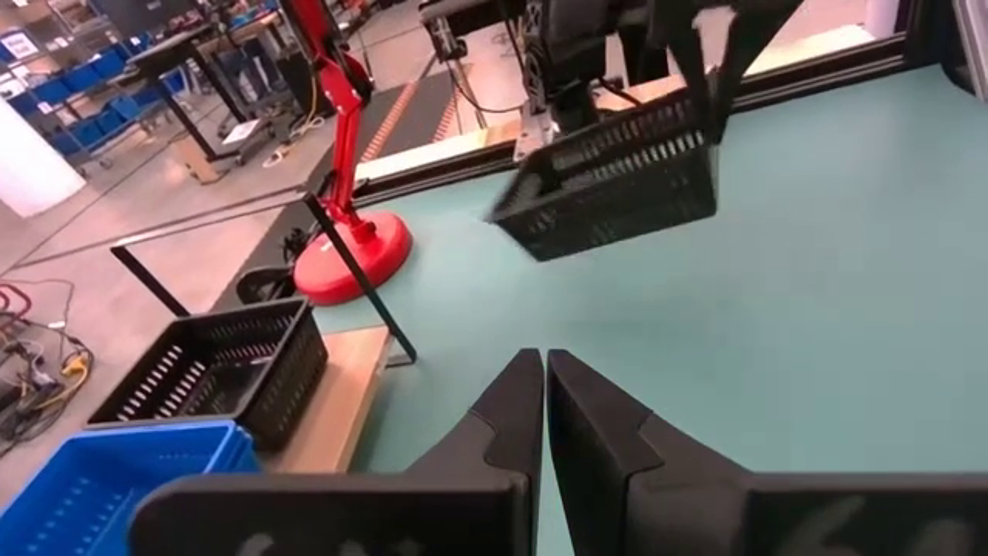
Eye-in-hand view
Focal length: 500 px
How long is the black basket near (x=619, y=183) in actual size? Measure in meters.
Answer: 0.140 metres
